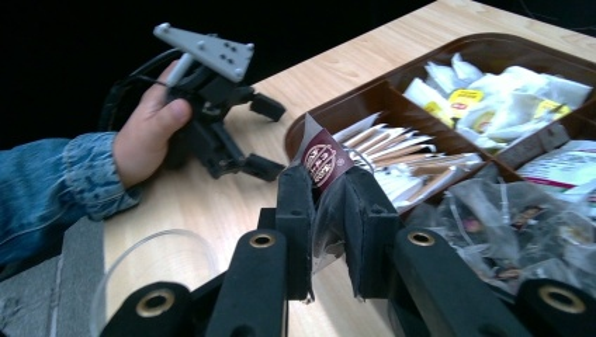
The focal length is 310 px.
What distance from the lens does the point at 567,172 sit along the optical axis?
0.216 metres

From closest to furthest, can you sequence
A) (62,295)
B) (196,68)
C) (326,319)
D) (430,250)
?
(430,250)
(326,319)
(196,68)
(62,295)

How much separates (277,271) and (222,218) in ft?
0.822

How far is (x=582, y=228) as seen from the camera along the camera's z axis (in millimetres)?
175

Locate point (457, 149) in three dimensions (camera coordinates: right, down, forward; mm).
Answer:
(130, -16, 245)

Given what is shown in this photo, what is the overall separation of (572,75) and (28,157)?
491 millimetres

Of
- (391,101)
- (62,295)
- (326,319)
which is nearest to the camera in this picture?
(326,319)

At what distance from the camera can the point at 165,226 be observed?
30.7 cm

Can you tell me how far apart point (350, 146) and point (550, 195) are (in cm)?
14.5

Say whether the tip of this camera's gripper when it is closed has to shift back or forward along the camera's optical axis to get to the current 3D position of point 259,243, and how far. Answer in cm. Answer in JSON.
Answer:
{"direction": "back", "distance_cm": 4.2}

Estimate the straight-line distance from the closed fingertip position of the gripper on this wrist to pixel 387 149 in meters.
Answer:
0.172

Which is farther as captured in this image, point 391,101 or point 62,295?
point 62,295

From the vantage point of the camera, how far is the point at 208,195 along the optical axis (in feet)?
1.058

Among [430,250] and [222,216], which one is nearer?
[430,250]

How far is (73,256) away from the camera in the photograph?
1.126 m

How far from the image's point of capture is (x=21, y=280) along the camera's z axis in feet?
3.616

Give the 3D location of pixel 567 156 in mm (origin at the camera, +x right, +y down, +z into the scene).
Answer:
(209, -10, 234)

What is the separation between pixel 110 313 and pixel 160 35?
0.764 feet

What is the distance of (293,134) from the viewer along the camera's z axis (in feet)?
0.877

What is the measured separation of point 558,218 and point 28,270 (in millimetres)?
1528

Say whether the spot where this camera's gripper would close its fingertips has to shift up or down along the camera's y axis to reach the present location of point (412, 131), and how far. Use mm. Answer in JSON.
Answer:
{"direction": "up", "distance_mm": 43}

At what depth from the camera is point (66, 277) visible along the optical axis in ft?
3.512

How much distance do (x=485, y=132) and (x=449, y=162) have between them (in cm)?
5.1

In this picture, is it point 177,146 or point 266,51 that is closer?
point 177,146

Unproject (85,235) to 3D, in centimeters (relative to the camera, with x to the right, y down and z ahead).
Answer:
(-82.7, 25.7, 118.3)

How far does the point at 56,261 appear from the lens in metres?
1.122

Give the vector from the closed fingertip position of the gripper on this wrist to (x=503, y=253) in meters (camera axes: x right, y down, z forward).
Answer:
(0.113, 0.041, 0.066)
